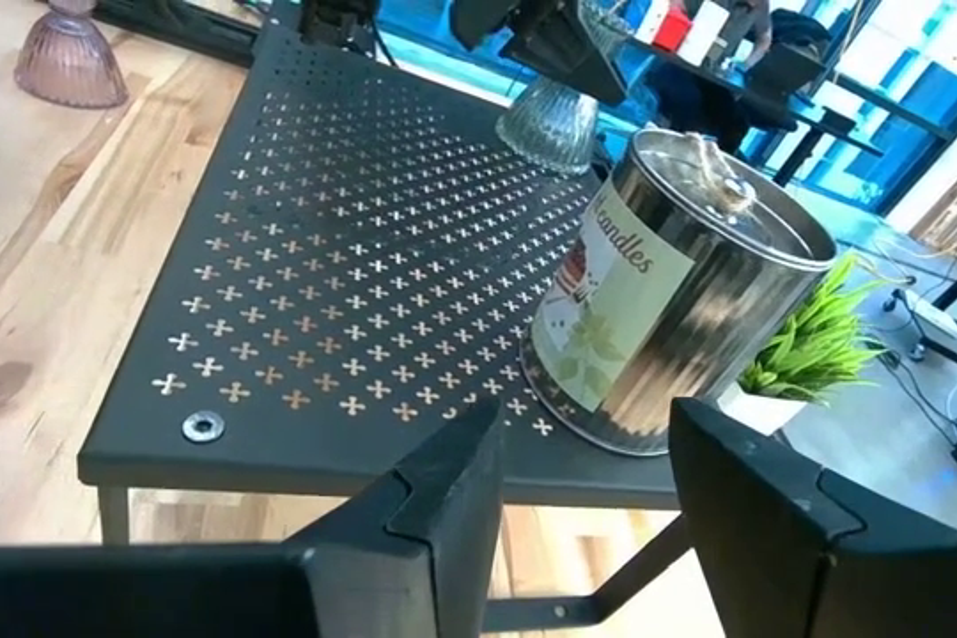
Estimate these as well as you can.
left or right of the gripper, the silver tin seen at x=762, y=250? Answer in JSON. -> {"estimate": "right"}
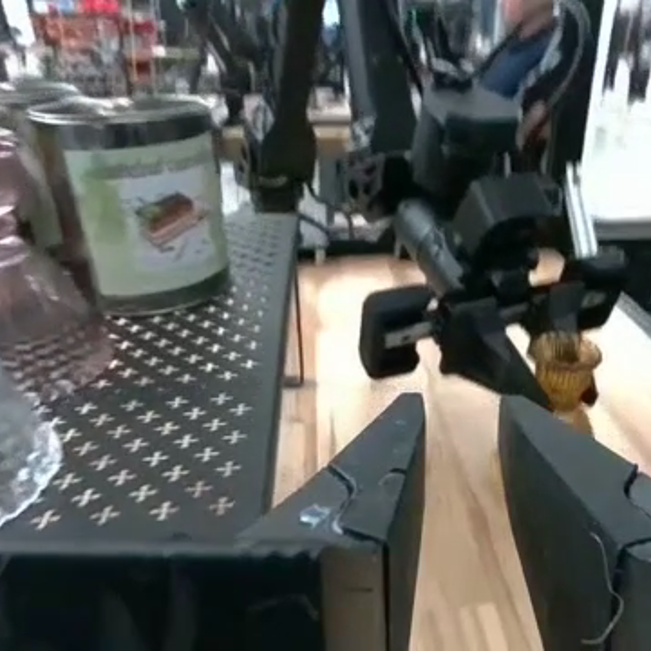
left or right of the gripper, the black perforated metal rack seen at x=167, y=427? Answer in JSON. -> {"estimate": "left"}
